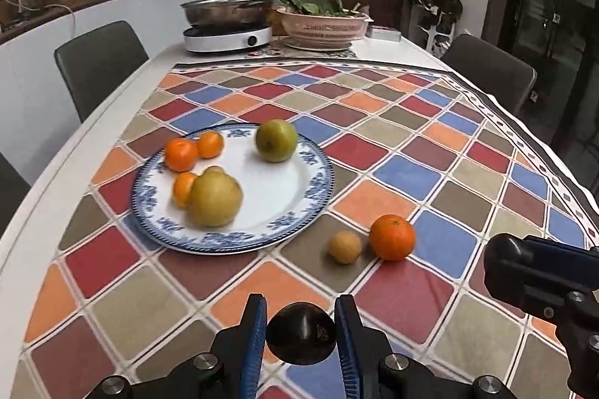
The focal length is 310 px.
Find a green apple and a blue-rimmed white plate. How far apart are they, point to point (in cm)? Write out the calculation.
Green apple: at (276, 140), depth ≈ 32.5 cm
Blue-rimmed white plate: at (299, 205), depth ≈ 29.3 cm
Offset across the image ≈ 7.6 cm
Depth offset = 32.5 − 29.3 = 3.2 cm
Total distance = √(offset across the image² + depth offset²) = √(7.6² + 3.2²) = 8.2 cm
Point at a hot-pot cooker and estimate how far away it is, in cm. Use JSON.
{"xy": [228, 27], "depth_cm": 66.4}
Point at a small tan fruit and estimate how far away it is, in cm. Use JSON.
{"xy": [345, 246], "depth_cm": 24.5}
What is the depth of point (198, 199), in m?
0.252
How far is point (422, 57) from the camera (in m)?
0.800
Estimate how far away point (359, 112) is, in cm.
46.3
